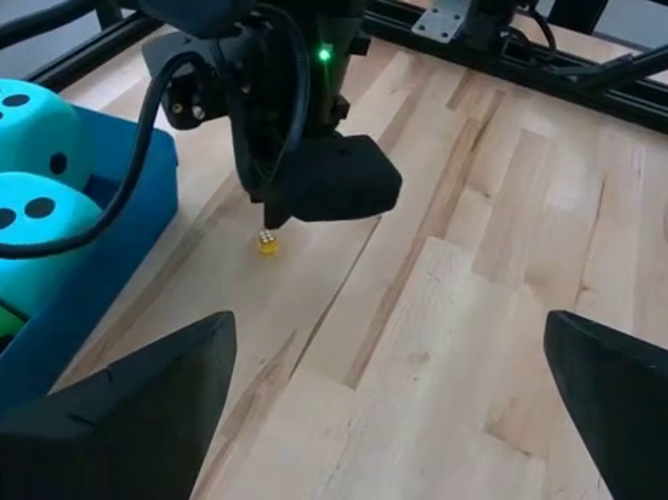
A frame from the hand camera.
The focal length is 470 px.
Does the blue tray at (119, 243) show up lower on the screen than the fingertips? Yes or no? no
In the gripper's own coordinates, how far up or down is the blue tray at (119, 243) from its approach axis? down: 51 millimeters
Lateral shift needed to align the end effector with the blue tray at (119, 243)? left: 171 millimeters
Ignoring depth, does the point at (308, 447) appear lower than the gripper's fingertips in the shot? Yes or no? yes
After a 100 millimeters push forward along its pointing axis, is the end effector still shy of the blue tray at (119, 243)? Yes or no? yes
